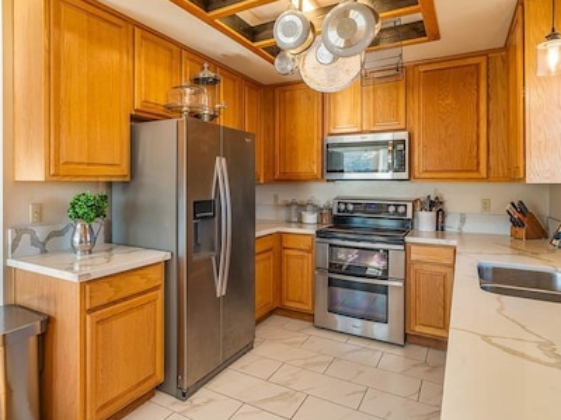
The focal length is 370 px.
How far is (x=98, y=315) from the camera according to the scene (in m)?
1.76

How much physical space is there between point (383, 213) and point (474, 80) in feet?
4.25

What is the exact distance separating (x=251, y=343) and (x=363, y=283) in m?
1.05

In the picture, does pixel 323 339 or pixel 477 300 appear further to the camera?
pixel 323 339

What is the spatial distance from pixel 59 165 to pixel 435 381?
269cm

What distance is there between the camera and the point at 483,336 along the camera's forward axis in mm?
1228

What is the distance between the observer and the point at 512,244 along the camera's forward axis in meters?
2.90

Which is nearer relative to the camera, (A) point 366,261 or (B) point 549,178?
(B) point 549,178

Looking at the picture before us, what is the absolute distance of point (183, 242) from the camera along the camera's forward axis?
216 cm

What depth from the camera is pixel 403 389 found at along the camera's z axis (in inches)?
101

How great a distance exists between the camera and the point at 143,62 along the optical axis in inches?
89.7

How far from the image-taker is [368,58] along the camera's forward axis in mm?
2587

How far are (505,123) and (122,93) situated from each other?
9.17ft

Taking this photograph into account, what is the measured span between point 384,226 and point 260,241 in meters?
1.17

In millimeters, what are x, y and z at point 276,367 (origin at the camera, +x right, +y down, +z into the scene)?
(-52, 1105, 2743)

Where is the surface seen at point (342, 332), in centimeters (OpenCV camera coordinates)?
(50, 103, 338)

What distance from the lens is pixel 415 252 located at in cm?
312

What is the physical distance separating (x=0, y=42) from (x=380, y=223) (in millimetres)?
3223

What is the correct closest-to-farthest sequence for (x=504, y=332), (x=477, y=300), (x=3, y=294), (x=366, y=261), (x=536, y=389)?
(x=536, y=389) < (x=504, y=332) < (x=477, y=300) < (x=3, y=294) < (x=366, y=261)

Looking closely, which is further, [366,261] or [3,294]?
[366,261]

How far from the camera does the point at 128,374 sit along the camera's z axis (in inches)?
78.3

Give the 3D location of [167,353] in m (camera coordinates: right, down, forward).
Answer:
(-0.71, 0.87, 2.26)

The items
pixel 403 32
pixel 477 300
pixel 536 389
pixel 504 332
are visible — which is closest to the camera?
pixel 536 389
